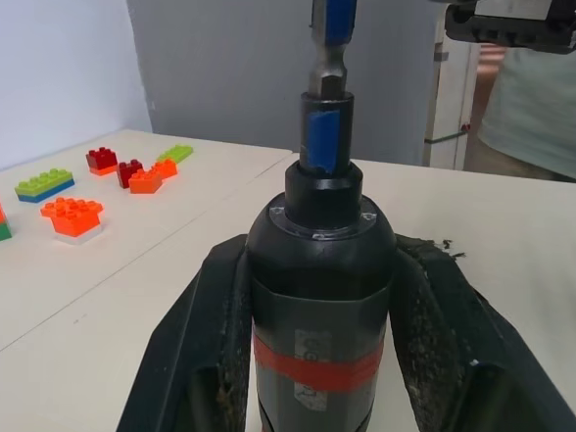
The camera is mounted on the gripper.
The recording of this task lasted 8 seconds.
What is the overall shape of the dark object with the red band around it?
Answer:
It is roughly cylindrical, with a rounded shoulder that narrows toward the top.
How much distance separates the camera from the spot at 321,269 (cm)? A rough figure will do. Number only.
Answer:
7
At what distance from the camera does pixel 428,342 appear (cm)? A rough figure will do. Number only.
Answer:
7
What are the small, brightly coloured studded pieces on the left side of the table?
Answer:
They are toy building bricks.
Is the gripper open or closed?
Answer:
The gripper's fingers are open, spread apart on either side of the dark object.
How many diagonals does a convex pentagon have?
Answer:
A convex pentagon has five diagonals.
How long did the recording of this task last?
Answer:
It lasted 8 seconds.
